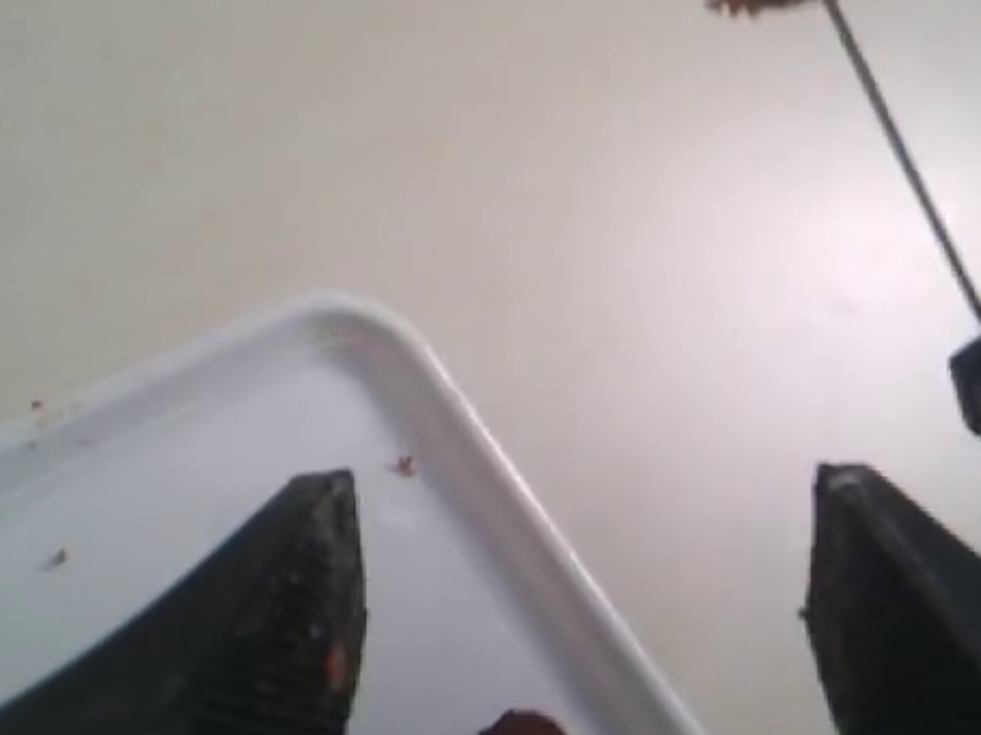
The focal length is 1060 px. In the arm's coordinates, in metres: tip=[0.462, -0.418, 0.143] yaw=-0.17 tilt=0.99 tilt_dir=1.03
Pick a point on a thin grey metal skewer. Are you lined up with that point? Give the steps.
Thin grey metal skewer: at (926, 203)
Going straight down, the gripper lands at: (232, 719)
Offset right in the picture ≈ 0.262 m
Offset up in the picture ≈ 0.225 m
Picture right, in the arm's axes = (cos(yaw), sin(yaw)) = (cos(-0.17), sin(-0.17)) = (0.986, -0.169)
Picture up, in the arm's axes = (-sin(yaw), cos(yaw)) = (0.169, 0.986)
Move = offset right × picture right + offset up × picture up = 0.262 × (0.986, -0.169) + 0.225 × (0.169, 0.986) = (0.296, 0.178) m
New position = tip + move = (0.462, -0.418) + (0.296, 0.178) = (0.758, -0.240) m
Distance to move = √(0.296² + 0.178²) = 0.345 m
Lined up (within 0.02 m)? 0.345 ≥ 0.02, so no
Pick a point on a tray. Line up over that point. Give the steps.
Tray: at (57, 520)
Going straight down, the gripper lands at: (232, 719)
Offset right in the picture ≈ -0.044 m
Offset up in the picture ≈ 0.040 m
Picture right, in the arm's axes = (cos(yaw), sin(yaw)) = (cos(-0.17), sin(-0.17)) = (0.986, -0.169)
Picture up, in the arm's axes = (-sin(yaw), cos(yaw)) = (0.169, 0.986)
Move = offset right × picture right + offset up × picture up = -0.044 × (0.986, -0.169) + 0.040 × (0.169, 0.986) = (-0.037, 0.047) m
New position = tip + move = (0.462, -0.418) + (-0.037, 0.047) = (0.425, -0.371) m
Distance to move = √((-0.037)² + 0.047²) = 0.060 m
Lined up already (within 0.02 m)? 0.060 ≥ 0.02, so no
